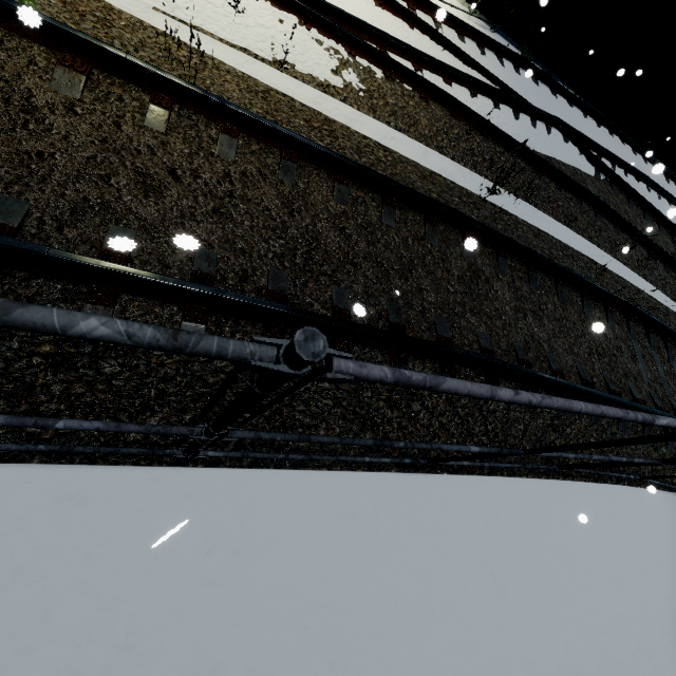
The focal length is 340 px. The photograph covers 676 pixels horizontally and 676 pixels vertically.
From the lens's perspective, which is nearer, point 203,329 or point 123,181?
point 203,329

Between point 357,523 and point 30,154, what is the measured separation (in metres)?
3.73

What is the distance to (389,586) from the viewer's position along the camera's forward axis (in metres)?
2.67

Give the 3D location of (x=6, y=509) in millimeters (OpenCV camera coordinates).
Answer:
(-1818, 942, 1855)

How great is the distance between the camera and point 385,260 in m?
3.86

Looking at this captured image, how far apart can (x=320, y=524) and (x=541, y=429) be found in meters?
3.03

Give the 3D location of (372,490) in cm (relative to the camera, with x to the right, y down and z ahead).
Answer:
(29, 130, 289)

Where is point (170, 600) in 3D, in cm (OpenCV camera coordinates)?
(-100, 157, 203)

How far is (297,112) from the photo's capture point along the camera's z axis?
420 cm

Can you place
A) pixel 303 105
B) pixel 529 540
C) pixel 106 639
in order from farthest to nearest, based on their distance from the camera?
pixel 303 105 > pixel 529 540 > pixel 106 639

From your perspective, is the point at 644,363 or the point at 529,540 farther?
the point at 644,363

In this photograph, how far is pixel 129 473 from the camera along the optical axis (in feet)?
7.11

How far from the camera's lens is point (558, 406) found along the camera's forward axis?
0.99 m

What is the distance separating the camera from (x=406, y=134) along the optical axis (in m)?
5.34

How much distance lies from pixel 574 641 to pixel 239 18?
788 cm

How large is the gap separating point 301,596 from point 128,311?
7.67 feet

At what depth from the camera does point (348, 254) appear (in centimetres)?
362

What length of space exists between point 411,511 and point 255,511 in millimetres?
1398

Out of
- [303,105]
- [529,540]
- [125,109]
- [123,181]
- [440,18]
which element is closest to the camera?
[123,181]

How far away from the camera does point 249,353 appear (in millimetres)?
605

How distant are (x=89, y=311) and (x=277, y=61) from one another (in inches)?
164

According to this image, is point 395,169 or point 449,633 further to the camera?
point 395,169

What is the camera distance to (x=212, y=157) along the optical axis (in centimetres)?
324
